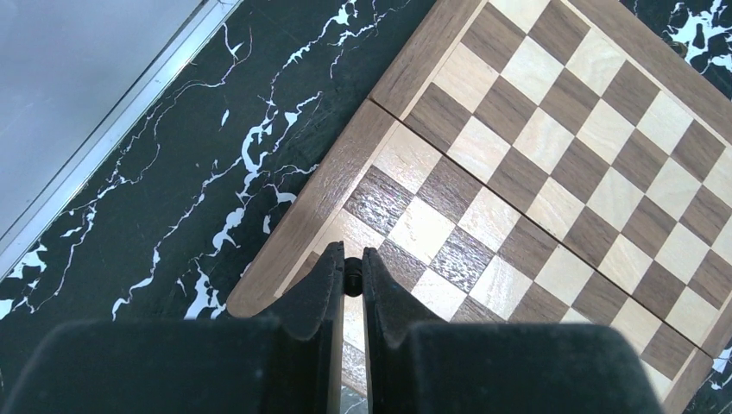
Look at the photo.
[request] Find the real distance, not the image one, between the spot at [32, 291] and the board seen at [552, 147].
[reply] 12.6 inches
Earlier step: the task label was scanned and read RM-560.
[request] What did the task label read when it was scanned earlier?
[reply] The task label read RM-560.
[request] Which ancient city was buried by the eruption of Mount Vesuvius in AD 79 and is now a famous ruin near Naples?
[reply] Pompeii
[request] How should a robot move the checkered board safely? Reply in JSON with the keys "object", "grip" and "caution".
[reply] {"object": "checkered board", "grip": "hold the wooden border at opposite edges", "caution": "keep it level and support both halves so it does not fold at the seam"}
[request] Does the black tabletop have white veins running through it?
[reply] Yes, it does
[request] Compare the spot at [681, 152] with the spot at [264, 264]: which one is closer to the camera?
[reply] the spot at [264, 264]
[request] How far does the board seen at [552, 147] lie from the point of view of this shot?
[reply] 8.9 inches
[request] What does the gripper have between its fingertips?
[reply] A small, dark, rounded object
